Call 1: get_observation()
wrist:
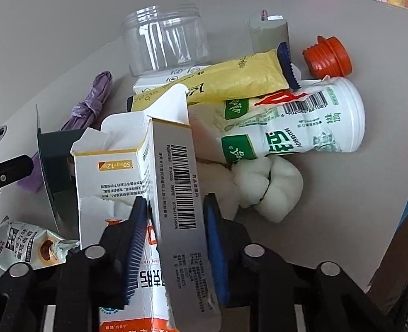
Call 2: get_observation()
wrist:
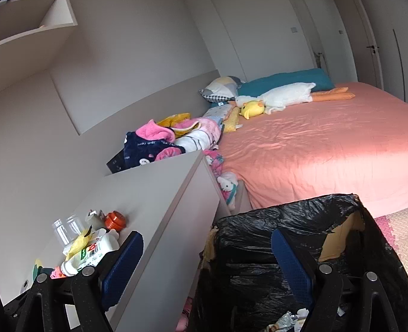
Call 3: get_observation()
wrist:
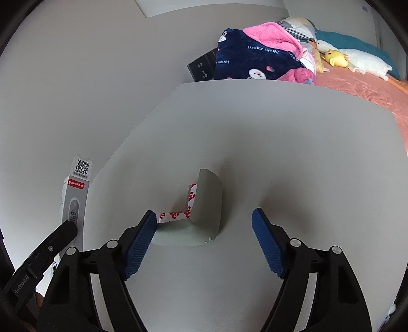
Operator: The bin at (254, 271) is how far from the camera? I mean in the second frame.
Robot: ~373 millimeters
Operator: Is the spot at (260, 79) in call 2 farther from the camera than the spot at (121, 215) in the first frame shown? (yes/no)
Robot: yes
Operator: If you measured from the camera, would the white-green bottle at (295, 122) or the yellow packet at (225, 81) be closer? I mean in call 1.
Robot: the white-green bottle
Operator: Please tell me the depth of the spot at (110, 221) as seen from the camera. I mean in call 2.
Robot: ~315 millimeters
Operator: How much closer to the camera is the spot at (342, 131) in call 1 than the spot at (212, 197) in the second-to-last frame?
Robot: 406 millimeters
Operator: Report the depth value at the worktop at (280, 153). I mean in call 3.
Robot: ~150 millimeters
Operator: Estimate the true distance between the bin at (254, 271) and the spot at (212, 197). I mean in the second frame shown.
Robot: ~242 millimeters
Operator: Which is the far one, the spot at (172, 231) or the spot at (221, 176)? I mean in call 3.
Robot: the spot at (221, 176)
